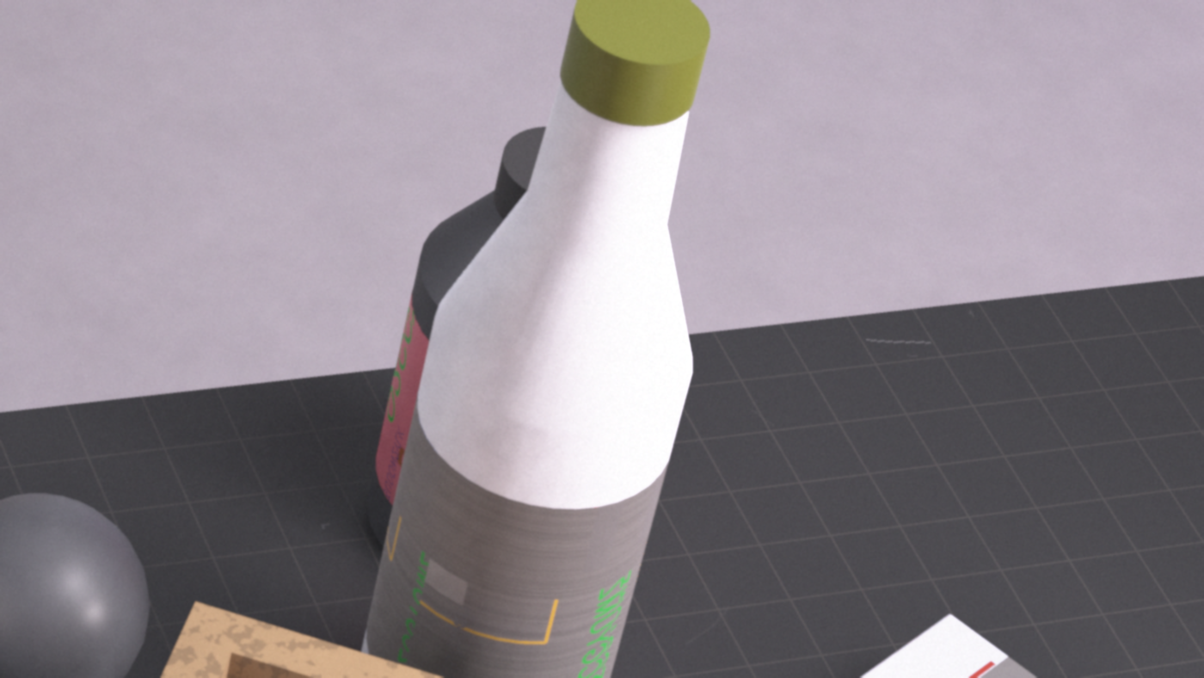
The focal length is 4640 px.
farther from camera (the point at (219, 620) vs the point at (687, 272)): the point at (687, 272)
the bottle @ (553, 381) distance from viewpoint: 1.03 metres
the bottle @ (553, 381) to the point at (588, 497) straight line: 0.03 metres
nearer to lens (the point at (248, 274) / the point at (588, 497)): the point at (588, 497)
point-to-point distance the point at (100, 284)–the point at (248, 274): 0.08 metres
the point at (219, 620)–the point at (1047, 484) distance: 0.30 metres
